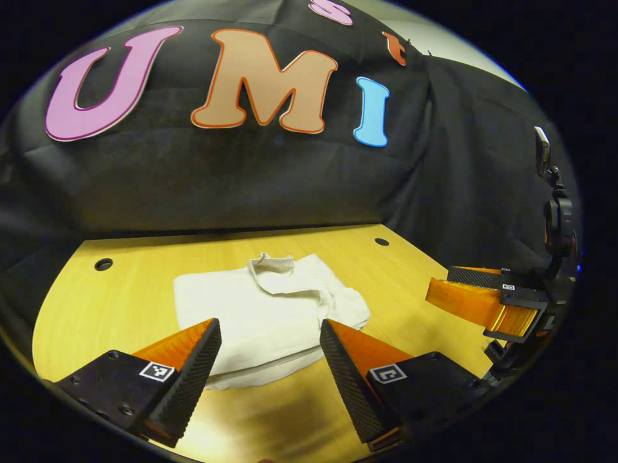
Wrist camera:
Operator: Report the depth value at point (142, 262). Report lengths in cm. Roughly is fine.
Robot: I'd estimate 34 centimeters.
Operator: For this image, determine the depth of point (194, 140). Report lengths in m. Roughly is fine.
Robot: Somewhere near 0.31 meters.
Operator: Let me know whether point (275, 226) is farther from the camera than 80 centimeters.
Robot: no
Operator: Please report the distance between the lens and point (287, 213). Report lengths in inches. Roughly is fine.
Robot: Depth: 21 inches.
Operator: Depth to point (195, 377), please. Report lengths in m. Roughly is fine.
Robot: About 0.07 meters.
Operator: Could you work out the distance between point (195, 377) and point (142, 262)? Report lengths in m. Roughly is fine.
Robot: It comes to 0.41 meters.
